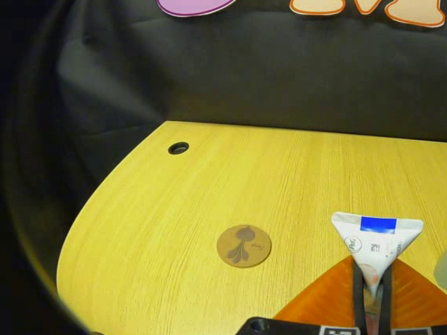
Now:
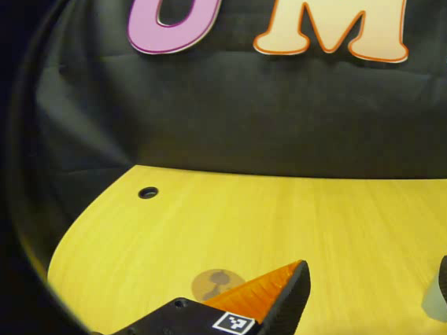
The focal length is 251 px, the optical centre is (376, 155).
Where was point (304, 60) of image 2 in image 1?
[340, 21]
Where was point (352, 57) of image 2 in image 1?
[389, 19]
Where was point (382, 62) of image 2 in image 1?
[419, 26]
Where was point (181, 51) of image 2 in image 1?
[214, 13]
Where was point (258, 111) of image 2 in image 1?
[292, 69]
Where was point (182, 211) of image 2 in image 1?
[212, 167]
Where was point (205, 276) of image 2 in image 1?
[231, 232]
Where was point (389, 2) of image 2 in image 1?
out of view
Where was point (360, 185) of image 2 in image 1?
[388, 145]
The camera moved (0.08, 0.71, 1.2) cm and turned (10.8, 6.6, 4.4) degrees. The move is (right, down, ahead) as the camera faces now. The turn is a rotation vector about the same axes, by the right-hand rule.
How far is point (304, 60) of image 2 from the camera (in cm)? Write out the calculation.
Same point in image 1: (340, 21)
Lens distortion: too large to triangulate
Depth ~ 50.6 cm
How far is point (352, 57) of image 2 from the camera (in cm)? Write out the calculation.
Same point in image 1: (389, 19)
Lens distortion: too large to triangulate
Depth ~ 54.1 cm
